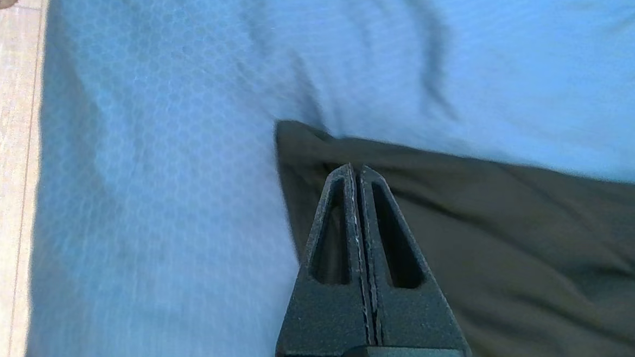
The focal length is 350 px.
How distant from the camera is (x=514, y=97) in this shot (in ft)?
0.853

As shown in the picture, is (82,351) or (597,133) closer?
(82,351)

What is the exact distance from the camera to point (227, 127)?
0.743 ft

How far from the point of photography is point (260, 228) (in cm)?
22.1

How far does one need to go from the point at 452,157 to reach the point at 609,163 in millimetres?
143

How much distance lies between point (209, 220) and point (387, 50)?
16.7 cm

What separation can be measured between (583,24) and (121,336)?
39.9 cm

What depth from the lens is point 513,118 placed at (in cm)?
25.9

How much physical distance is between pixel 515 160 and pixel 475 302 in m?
0.114

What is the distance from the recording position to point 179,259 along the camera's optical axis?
209 mm

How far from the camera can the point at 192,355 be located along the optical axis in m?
0.203

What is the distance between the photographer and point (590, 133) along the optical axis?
0.899 feet

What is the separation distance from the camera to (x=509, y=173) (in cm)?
26.0

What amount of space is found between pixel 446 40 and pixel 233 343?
246 millimetres

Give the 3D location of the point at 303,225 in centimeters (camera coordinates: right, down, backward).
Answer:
(-0.9, 3.1, -22.9)

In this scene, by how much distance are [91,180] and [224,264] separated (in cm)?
9.3

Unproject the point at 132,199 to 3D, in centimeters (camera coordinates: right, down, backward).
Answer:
(-11.0, 1.3, -21.1)

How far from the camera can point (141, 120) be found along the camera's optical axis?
0.708 ft

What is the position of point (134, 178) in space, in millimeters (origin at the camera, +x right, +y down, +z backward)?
(-109, 0, -213)
